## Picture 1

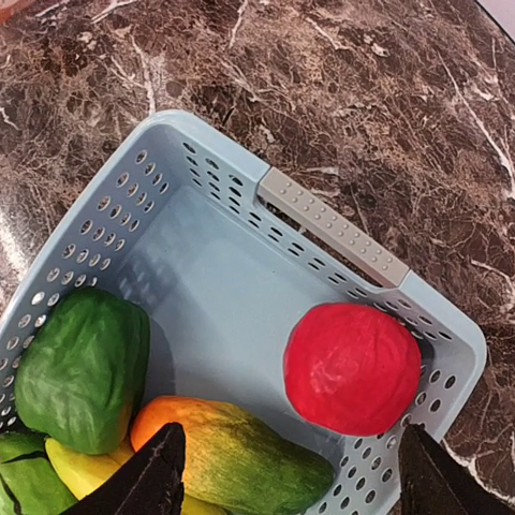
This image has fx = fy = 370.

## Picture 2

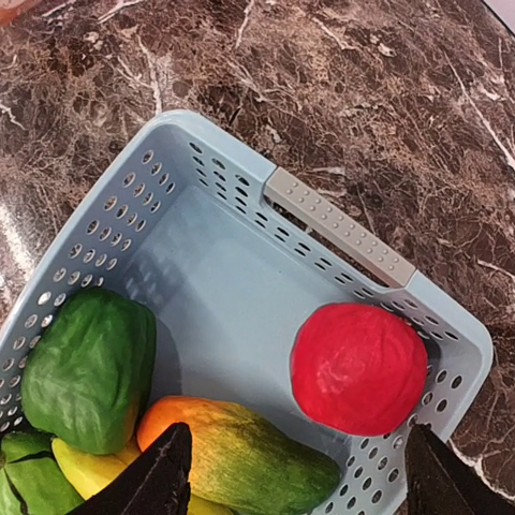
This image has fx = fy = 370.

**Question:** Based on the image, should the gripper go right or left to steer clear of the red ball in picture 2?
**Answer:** left

